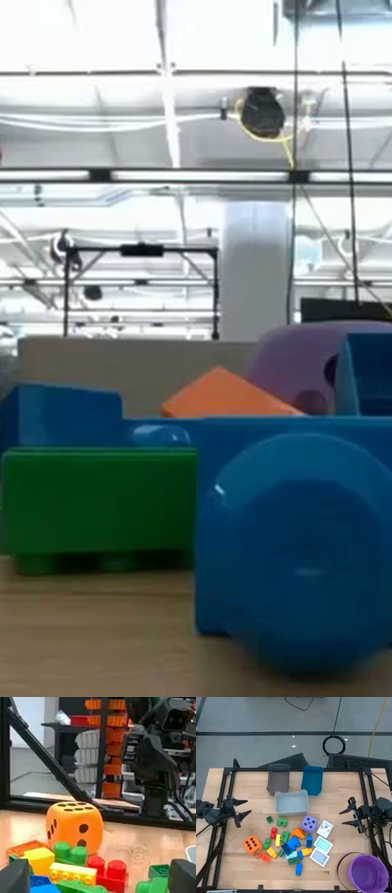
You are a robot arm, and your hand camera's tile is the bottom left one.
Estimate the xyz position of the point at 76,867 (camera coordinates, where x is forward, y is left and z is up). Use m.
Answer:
(0.466, 0.031, -0.101)

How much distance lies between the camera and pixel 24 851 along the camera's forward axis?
1.698 feet

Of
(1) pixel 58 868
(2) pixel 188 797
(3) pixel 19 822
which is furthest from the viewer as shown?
(2) pixel 188 797

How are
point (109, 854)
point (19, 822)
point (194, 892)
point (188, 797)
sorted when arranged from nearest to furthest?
1. point (194, 892)
2. point (109, 854)
3. point (19, 822)
4. point (188, 797)

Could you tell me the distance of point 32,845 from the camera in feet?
1.830

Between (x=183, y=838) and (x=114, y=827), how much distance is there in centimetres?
14.4

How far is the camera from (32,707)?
5.201m

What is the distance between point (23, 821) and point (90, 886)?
0.332 m

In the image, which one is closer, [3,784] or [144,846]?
[144,846]

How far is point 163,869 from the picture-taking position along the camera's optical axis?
1.645 ft

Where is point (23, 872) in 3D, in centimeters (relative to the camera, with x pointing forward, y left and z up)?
(9.1, 2.1, -2.2)

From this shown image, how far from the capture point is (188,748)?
25.02 inches

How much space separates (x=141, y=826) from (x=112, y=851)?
16.2 cm

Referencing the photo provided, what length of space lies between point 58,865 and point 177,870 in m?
0.390

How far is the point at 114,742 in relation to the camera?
2.855 meters

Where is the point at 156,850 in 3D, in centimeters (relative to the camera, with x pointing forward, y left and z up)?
(62.8, -10.7, -10.3)

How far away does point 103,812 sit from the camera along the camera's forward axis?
775 millimetres

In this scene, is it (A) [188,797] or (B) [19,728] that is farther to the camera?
(A) [188,797]

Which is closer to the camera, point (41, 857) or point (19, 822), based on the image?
point (41, 857)

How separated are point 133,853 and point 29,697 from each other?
4969mm

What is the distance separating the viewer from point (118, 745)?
2.840 meters

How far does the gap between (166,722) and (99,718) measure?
2.351m

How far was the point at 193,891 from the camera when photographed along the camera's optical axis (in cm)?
8.9
